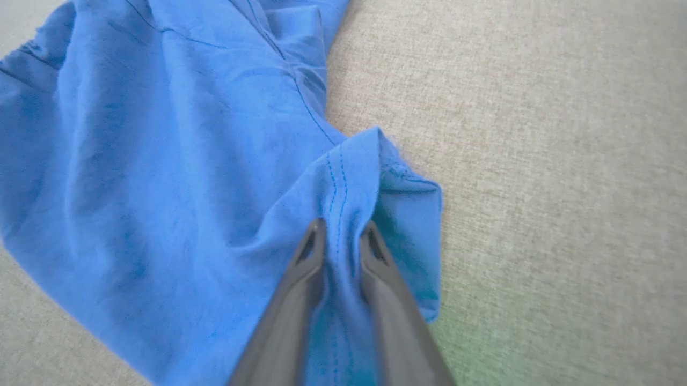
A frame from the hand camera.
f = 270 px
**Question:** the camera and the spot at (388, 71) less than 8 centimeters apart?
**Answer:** nope

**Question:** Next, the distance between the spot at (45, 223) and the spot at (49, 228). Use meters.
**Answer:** approximately 0.005 meters

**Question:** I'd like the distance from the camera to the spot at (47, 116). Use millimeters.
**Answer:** approximately 143 millimeters

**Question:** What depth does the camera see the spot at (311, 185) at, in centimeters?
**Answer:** approximately 9.8 centimeters

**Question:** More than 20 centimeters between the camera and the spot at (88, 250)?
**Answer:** nope

